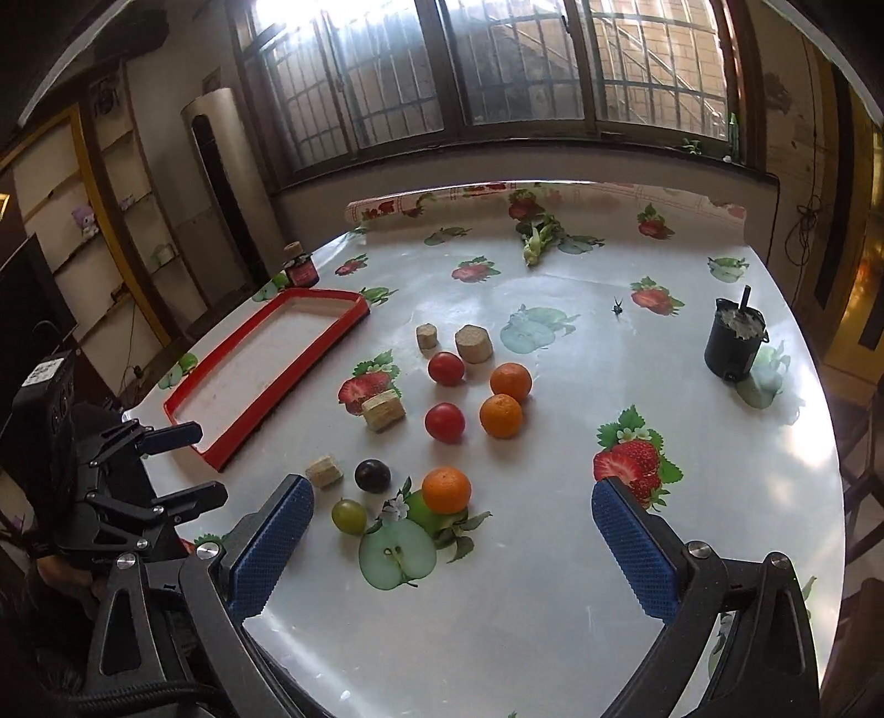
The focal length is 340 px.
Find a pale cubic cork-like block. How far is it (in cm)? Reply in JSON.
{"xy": [382, 410], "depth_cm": 29.8}
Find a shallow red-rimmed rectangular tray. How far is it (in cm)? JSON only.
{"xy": [243, 377], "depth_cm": 41.9}
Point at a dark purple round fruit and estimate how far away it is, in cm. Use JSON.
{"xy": [373, 474], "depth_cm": 25.0}
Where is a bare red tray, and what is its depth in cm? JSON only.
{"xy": [222, 447], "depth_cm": 29.7}
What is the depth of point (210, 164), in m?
1.32
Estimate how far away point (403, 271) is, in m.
0.55
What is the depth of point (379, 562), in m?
0.22
